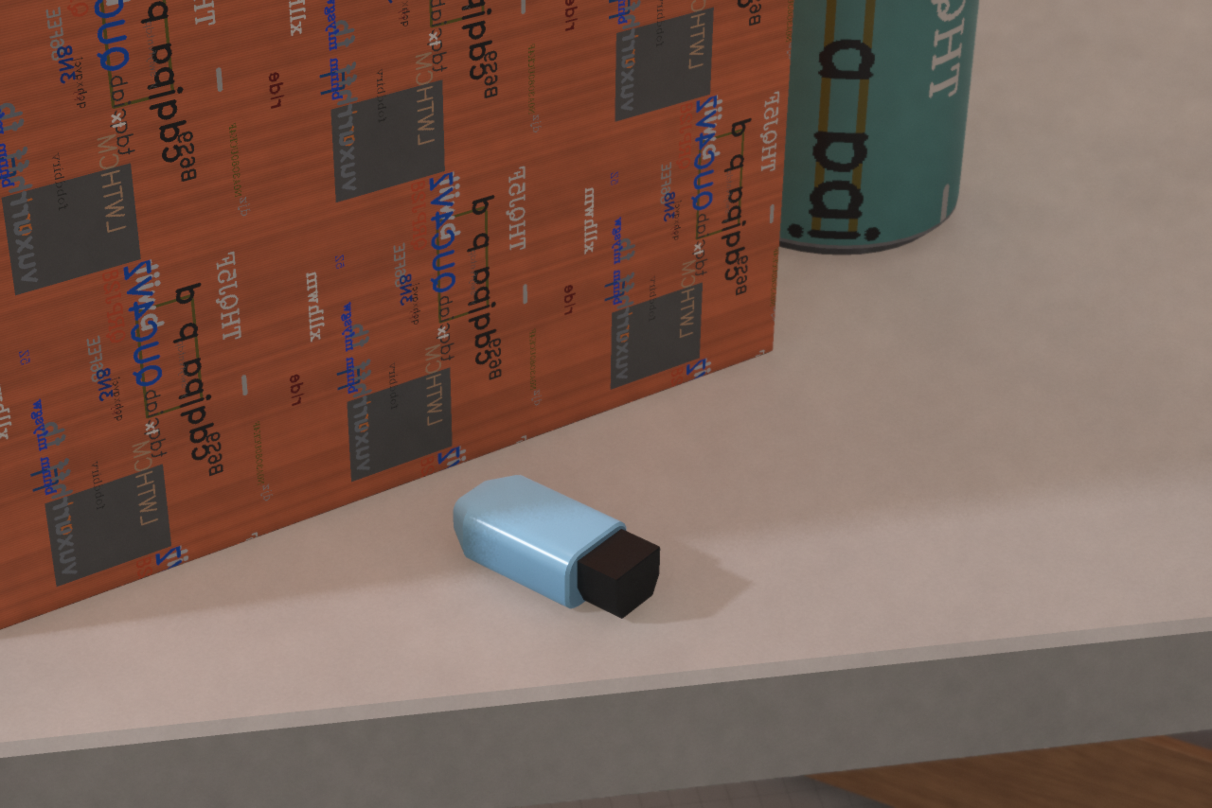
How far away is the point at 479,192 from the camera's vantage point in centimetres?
47.8

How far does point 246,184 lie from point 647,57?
93 mm

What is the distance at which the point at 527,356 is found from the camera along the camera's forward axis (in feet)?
1.660

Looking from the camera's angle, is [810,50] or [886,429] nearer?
[886,429]

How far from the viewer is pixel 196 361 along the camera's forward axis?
0.456 meters

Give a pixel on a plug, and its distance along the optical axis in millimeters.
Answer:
[556,545], 463 millimeters

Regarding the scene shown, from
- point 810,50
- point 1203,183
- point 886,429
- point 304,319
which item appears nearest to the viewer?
point 304,319

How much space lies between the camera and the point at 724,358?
542 millimetres

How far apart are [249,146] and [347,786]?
0.404 ft

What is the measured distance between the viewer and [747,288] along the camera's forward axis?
0.536 m

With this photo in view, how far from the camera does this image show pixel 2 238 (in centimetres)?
41.9

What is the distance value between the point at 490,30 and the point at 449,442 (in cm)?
9.3

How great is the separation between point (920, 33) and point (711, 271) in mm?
84

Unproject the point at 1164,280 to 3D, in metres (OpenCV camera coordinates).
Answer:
(0.138, -0.031, 0.583)

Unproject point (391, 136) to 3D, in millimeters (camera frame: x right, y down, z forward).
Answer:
(-42, -52, 458)

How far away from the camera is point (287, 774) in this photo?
445mm

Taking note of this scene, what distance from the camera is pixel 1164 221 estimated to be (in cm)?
60.9

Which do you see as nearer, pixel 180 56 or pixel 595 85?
pixel 180 56
